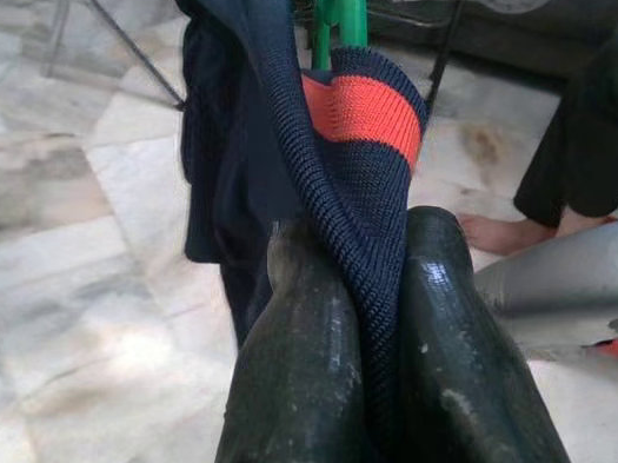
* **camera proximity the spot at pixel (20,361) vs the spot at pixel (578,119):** The spot at pixel (578,119).
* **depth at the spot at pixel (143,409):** 84 cm.
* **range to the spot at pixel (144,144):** 118 cm.
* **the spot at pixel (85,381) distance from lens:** 86 cm.
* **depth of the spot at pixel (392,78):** 9 cm.
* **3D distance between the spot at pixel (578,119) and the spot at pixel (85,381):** 96 cm.
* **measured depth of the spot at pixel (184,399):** 85 cm.
